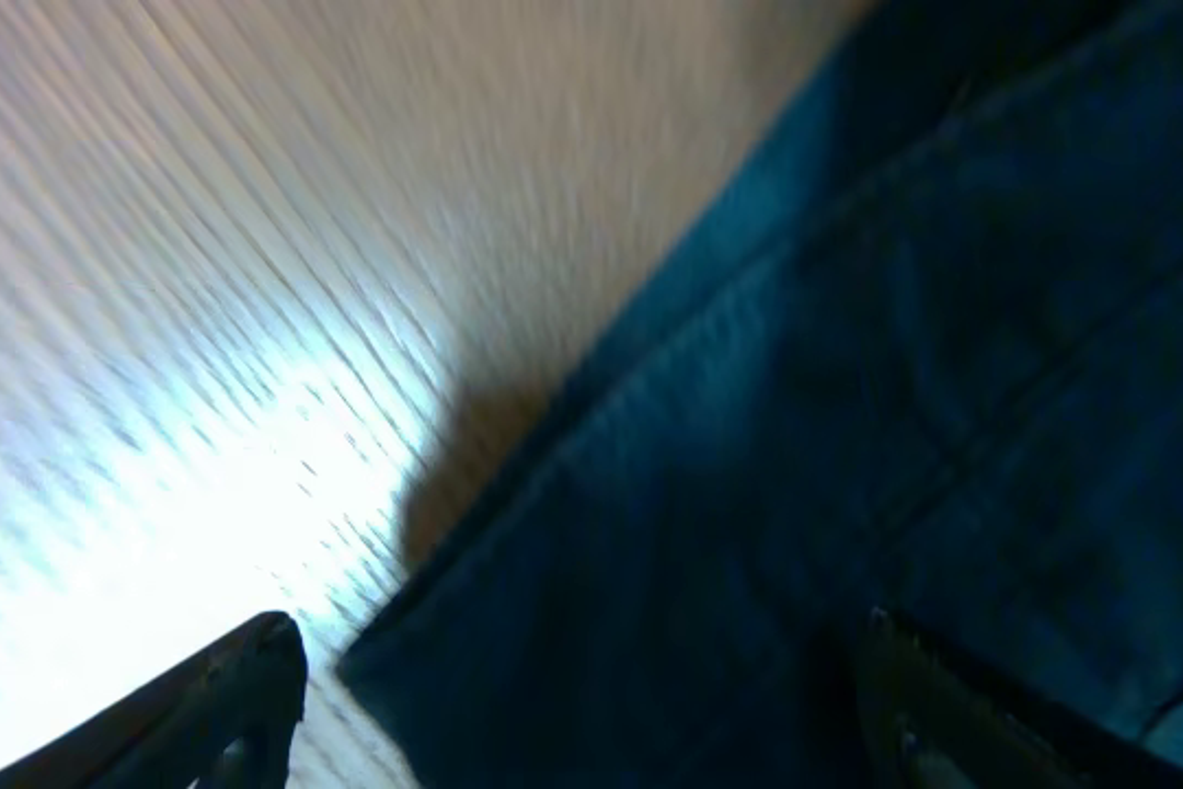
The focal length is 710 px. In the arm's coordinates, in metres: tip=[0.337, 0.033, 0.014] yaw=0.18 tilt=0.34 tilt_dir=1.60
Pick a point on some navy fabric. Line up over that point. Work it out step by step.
Navy fabric: at (914, 408)
Spot straight below the gripper: (567, 574)
Offset right in the picture ≈ 0.058 m
Offset up in the picture ≈ 0.029 m
Picture right, in the arm's axes = (cos(yaw), sin(yaw)) = (cos(0.18), sin(0.18)) = (0.984, 0.179)
Picture up, in the arm's axes = (-sin(yaw), cos(yaw)) = (-0.179, 0.984)
Move = offset right · picture right + offset up · picture up = 0.058 · (0.984, 0.179) + 0.029 · (-0.179, 0.984) = (0.052, 0.039) m
Goal = tip + move = (0.337, 0.033) + (0.052, 0.039) = (0.389, 0.072) m
Distance to move = √(0.052² + 0.039²) = 0.065 m
Lined up before moving (within 0.02 m)? 0.065 ≥ 0.02, so no
